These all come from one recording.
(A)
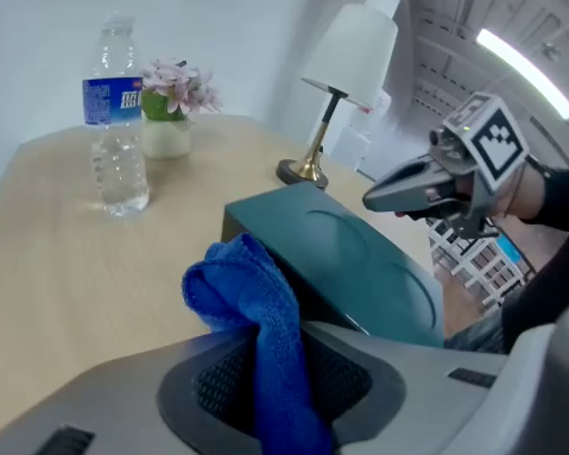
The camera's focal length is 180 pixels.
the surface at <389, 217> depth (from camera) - 47 cm.
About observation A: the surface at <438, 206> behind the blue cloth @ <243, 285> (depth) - 9 cm.
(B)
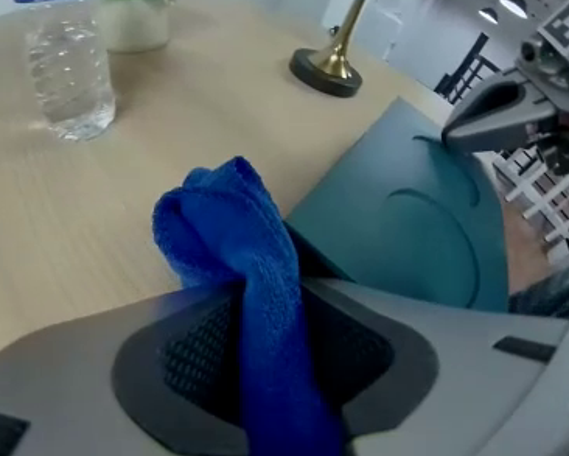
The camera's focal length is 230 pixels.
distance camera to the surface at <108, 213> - 14 cm.
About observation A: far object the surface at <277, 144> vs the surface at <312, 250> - The surface at <277, 144>.
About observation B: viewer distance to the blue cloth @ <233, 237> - 10 cm.
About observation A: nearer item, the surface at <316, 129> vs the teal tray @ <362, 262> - The teal tray @ <362, 262>.
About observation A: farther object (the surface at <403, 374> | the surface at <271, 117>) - The surface at <271, 117>.
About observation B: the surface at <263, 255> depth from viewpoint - 10 cm.
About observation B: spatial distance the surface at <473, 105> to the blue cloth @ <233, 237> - 25 cm.
